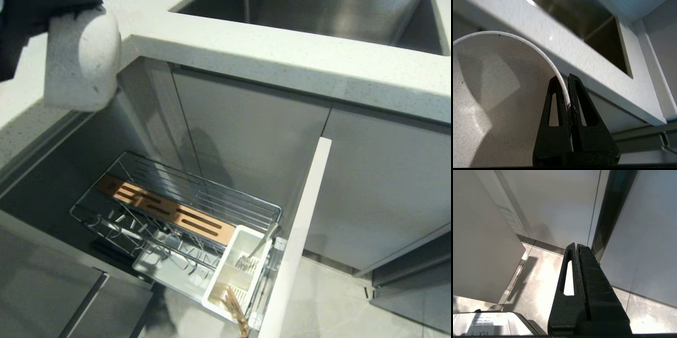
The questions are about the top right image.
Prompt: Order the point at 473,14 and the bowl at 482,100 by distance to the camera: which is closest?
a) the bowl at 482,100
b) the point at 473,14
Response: a

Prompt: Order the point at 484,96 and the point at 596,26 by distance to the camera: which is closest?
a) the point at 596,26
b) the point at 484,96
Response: b

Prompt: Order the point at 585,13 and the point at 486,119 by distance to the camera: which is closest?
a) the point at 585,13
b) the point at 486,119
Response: b

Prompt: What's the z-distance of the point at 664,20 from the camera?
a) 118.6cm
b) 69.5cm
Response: b

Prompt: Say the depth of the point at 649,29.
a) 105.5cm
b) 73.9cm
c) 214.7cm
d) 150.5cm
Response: b

